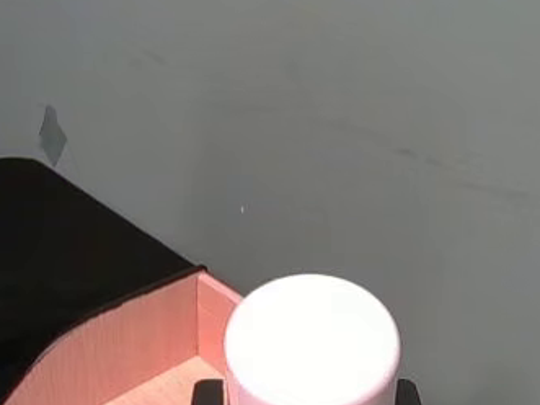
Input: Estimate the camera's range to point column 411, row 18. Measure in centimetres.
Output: 37.8
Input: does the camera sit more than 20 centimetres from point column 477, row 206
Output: yep
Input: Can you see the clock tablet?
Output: nope
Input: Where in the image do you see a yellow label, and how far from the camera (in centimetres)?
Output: no yellow label visible
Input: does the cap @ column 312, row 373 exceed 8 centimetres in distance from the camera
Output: yep
